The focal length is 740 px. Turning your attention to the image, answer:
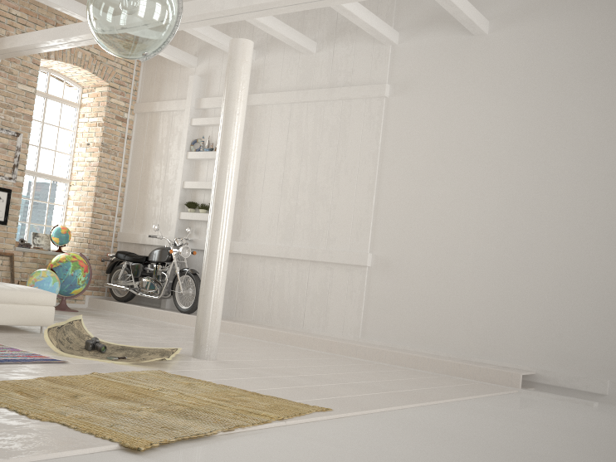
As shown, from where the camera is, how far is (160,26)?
380cm

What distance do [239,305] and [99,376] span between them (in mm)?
5885

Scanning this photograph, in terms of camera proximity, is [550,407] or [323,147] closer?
[550,407]

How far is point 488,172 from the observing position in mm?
9272

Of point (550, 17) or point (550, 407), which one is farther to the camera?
point (550, 17)

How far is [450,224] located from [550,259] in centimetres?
119

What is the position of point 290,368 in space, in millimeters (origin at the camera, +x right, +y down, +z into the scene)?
(-178, 1322, 7202)

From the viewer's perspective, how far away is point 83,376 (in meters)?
4.91

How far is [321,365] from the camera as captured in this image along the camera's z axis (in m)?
7.92

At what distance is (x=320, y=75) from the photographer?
10611mm

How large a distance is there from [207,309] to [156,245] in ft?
16.8

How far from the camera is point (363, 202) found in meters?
10.0

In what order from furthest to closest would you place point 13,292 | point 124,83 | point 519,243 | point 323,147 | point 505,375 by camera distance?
point 124,83 → point 323,147 → point 519,243 → point 505,375 → point 13,292

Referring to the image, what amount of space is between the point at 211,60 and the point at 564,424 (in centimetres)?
771

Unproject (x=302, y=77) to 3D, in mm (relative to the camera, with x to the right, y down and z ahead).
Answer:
(-85, -2206, 10760)

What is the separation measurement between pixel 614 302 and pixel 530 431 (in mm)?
3310

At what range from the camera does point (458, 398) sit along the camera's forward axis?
22.3 ft

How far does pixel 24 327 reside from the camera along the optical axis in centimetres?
750

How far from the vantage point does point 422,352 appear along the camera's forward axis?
9269 mm

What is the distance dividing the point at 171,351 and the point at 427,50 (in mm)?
5345

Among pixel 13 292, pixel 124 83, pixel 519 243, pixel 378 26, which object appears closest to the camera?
pixel 13 292

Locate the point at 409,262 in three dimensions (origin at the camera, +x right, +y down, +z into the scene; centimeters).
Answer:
(124, 39, 963)
